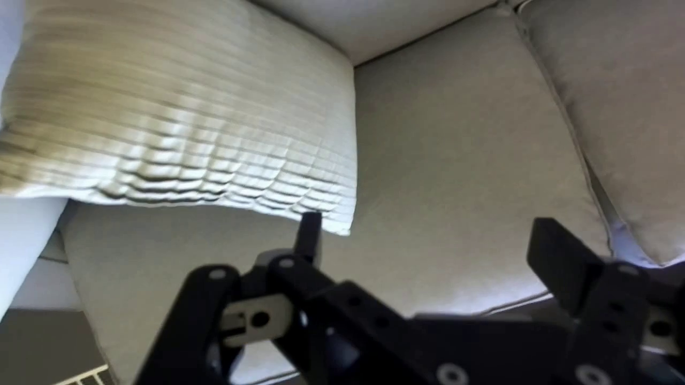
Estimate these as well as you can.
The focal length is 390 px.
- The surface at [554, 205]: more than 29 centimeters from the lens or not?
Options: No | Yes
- Yes
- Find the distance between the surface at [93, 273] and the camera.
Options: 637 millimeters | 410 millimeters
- 637 millimeters
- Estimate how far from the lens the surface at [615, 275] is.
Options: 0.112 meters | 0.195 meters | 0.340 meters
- 0.112 meters
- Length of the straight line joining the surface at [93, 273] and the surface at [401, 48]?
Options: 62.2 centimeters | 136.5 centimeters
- 62.2 centimeters
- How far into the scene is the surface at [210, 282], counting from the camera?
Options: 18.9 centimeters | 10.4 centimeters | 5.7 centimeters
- 10.4 centimeters
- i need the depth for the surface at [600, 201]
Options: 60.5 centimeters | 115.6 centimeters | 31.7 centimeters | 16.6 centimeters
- 60.5 centimeters
